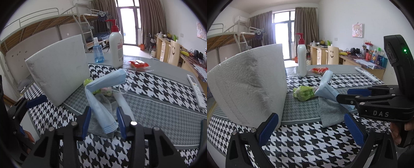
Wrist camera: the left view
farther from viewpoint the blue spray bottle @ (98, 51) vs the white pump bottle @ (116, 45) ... The blue spray bottle.
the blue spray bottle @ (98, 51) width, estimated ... 5 centimeters.
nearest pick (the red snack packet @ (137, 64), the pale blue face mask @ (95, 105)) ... The pale blue face mask.
